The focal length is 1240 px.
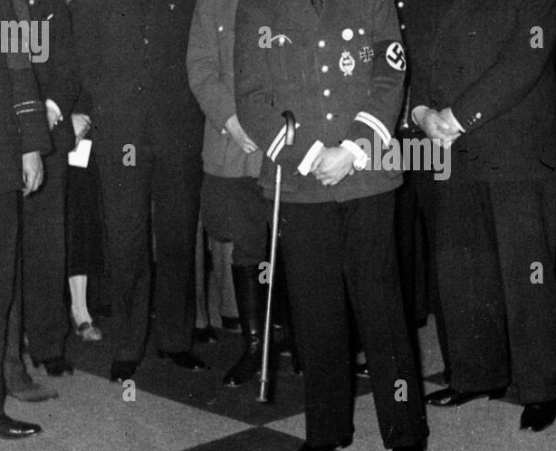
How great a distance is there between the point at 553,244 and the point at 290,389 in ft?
3.62

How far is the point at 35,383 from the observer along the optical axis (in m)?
4.51

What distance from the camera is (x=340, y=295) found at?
353cm

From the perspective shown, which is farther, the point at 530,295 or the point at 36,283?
the point at 36,283

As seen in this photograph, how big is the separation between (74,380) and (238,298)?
2.16 feet

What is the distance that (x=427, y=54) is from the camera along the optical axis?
4.05m

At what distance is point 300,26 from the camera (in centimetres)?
348

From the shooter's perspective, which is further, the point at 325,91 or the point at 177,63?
the point at 177,63

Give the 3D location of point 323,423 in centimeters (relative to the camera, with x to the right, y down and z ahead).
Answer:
(13, 57, 359)

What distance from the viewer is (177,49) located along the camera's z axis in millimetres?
4554

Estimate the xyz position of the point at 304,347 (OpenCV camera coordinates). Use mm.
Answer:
(77, 346, 3553)

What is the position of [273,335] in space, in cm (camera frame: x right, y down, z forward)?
(-1, 36, 411)

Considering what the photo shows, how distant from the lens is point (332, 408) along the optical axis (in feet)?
11.8

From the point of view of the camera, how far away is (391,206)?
11.5 ft

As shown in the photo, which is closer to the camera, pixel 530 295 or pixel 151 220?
pixel 530 295

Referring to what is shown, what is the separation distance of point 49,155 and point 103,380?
0.84 meters

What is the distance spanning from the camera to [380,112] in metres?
3.43

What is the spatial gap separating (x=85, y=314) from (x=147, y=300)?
730 mm

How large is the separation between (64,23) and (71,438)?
1.57 meters

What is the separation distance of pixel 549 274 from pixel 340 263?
0.75 metres

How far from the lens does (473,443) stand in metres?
3.73
